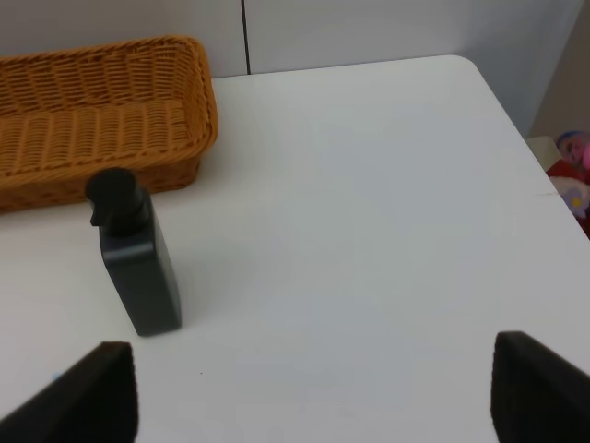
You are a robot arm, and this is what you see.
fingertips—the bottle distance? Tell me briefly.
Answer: 254mm from the fingertips.
